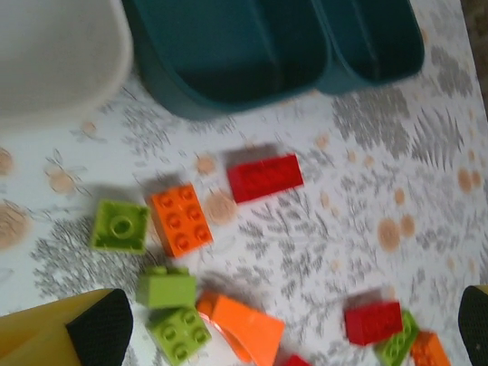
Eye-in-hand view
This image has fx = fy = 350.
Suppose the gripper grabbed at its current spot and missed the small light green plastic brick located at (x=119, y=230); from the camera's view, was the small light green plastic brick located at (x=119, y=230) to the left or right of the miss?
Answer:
Left
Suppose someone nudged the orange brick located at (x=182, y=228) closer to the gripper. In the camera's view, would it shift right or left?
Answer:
Right
